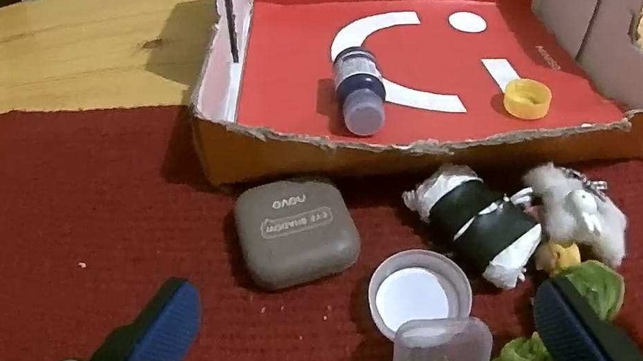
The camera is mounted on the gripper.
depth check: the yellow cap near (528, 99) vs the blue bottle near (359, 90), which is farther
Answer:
The yellow cap
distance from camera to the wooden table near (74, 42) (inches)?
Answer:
12.3 inches
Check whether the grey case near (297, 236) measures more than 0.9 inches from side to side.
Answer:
Yes
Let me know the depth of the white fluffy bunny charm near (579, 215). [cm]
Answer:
16.7 centimeters
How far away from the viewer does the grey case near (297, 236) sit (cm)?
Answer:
16.9 centimeters
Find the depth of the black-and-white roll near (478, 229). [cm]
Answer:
17.5 centimeters
